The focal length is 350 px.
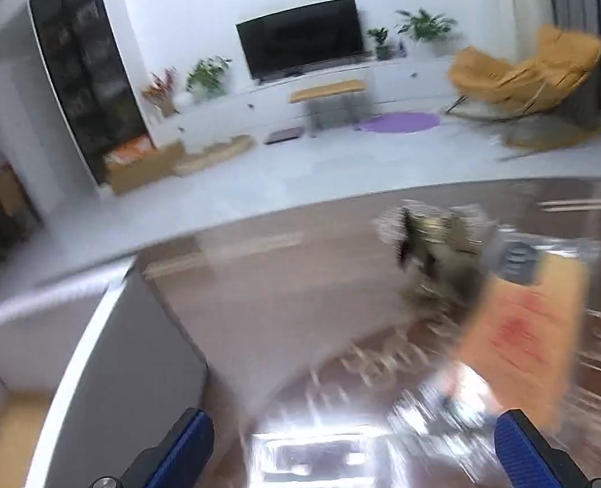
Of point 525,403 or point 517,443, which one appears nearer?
point 517,443

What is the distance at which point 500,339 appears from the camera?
17.0 centimetres

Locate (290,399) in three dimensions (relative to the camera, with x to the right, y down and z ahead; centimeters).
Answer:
(-0.7, 9.1, 19.4)

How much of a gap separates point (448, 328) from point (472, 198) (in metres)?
0.174

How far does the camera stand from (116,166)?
2683 millimetres

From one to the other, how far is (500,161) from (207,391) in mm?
1772

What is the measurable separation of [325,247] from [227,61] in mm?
2772

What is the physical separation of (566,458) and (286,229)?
0.316m

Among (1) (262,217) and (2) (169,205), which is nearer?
(1) (262,217)

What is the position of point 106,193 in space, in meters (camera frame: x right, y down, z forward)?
(-1.885, -0.567, 3.039)

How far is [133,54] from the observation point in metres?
2.493

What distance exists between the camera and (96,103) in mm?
2709

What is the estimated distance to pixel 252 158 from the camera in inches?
94.64

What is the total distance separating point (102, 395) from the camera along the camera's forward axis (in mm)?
141

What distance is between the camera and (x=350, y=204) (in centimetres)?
36.3

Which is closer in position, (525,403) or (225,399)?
(525,403)

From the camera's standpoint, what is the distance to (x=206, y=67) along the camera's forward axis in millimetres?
2586

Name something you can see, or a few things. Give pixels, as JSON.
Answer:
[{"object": "tan floor", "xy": [9, 460]}]
